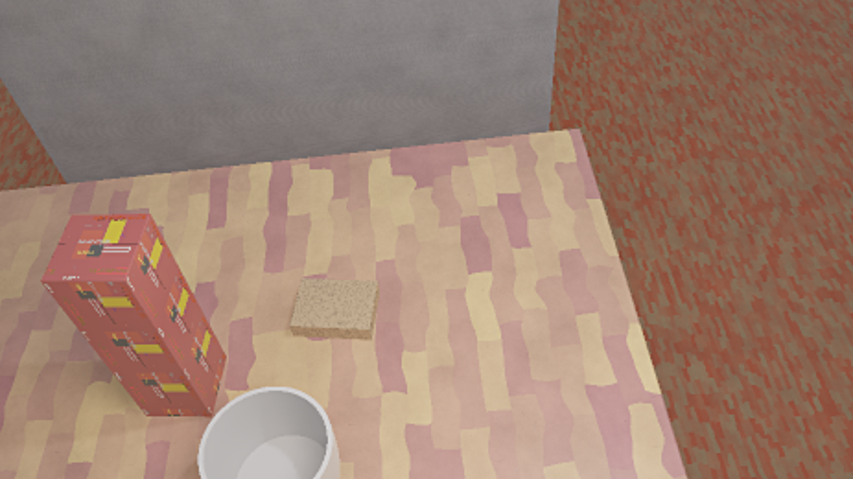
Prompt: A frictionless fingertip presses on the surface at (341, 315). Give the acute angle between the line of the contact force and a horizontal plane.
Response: 90°

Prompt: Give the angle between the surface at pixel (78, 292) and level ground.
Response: 90°

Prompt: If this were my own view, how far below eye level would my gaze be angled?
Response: 49°

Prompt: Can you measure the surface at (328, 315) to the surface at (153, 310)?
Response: 9.0 inches

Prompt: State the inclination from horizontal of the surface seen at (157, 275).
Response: 90°

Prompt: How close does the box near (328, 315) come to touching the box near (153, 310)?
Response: 3.1 inches

